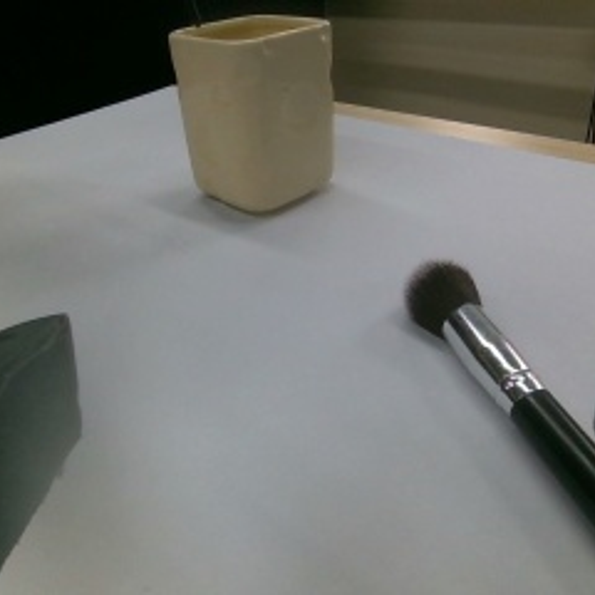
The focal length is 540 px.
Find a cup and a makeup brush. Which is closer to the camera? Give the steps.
Cup: at (254, 60), depth: about 29.7 cm
Makeup brush: at (442, 296), depth: about 23.2 cm
Depths: 23.2 < 29.7
Closer: makeup brush
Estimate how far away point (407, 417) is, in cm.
20.5
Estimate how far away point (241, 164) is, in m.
0.333
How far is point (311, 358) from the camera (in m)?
0.238
